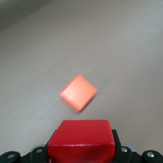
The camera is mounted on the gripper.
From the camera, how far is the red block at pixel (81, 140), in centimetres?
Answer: 11.4 centimetres
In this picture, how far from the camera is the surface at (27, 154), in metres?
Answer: 0.117 metres
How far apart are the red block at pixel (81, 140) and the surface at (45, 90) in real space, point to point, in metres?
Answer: 0.224 metres
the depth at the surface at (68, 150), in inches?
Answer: 4.3 inches
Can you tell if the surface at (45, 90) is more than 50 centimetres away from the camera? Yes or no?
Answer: no
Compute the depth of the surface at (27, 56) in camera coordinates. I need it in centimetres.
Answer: 34.0 centimetres
